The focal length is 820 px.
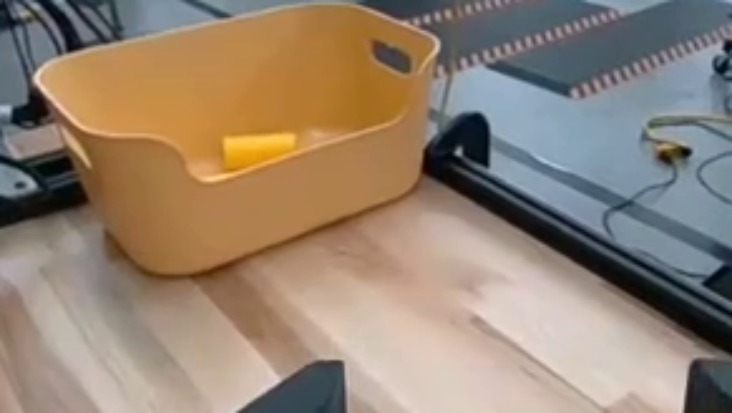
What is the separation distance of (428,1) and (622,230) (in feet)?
7.878

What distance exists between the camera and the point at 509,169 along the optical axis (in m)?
2.681

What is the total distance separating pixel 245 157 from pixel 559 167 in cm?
210.8

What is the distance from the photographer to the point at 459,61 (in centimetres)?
359.3

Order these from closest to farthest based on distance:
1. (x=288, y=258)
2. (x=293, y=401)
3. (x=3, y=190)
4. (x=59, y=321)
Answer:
(x=293, y=401) < (x=59, y=321) < (x=288, y=258) < (x=3, y=190)

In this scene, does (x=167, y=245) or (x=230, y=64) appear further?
(x=230, y=64)

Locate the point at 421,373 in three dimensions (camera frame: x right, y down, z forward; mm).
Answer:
(34, 102, 489)

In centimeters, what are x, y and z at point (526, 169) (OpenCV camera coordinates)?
(53.3, -11.7, 267.2)

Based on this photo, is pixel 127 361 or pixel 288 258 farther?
pixel 288 258

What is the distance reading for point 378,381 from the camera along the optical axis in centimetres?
48.7

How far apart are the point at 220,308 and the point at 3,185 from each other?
252mm

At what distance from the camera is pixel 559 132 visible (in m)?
2.934

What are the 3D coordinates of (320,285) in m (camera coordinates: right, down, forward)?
(-0.031, 0.057, 0.580)

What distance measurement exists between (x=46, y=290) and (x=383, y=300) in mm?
239

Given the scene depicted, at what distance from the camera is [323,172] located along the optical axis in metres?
0.614

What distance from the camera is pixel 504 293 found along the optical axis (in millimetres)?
559

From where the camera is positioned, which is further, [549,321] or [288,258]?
[288,258]

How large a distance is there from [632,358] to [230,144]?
1.284ft

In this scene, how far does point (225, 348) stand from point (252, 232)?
4.12 inches

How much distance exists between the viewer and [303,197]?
0.613 metres

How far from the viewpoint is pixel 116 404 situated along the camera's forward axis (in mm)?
484

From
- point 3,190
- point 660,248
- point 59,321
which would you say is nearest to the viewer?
point 59,321

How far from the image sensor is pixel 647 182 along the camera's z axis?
2.561 meters
